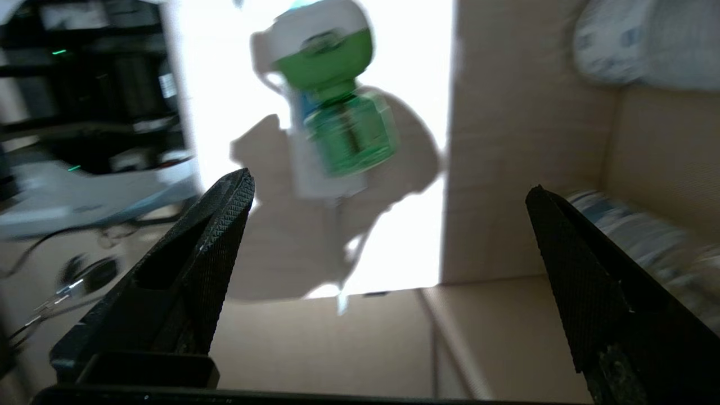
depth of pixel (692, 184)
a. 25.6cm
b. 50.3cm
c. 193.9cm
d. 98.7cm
a. 25.6cm
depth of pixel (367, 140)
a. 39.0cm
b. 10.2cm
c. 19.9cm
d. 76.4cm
c. 19.9cm
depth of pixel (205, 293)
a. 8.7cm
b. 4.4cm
a. 8.7cm
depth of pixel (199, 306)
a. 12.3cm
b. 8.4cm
b. 8.4cm
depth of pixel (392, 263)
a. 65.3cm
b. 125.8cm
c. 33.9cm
c. 33.9cm
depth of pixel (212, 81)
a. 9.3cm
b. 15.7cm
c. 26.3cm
c. 26.3cm
